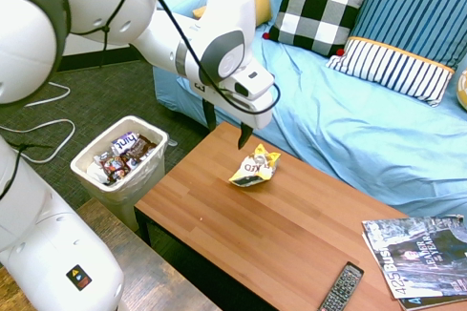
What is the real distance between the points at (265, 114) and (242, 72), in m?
0.09
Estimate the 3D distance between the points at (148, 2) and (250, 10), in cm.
27.2
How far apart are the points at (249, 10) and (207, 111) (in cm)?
27.8
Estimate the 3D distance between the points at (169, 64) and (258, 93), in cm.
17.2
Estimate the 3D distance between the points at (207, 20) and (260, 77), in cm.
16.0
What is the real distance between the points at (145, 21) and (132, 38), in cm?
2.5
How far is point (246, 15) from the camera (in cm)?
61.7
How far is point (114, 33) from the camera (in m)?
0.40
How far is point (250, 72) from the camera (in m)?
0.69
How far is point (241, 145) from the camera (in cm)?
82.2
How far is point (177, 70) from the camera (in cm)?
62.1
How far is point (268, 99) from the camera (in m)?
0.71
